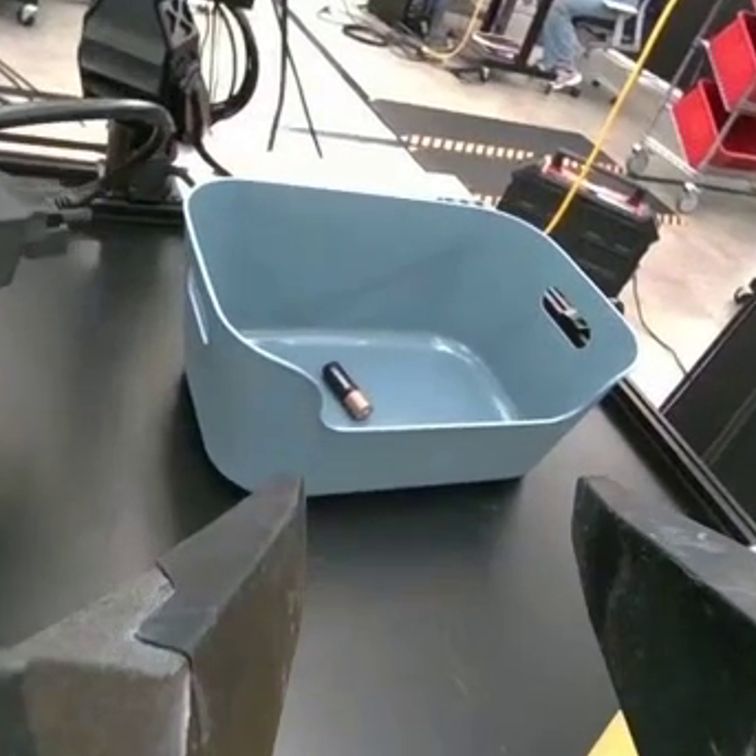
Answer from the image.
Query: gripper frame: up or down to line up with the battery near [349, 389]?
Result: down
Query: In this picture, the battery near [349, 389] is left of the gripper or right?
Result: left
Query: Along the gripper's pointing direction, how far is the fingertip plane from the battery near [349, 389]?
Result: approx. 0.370 meters
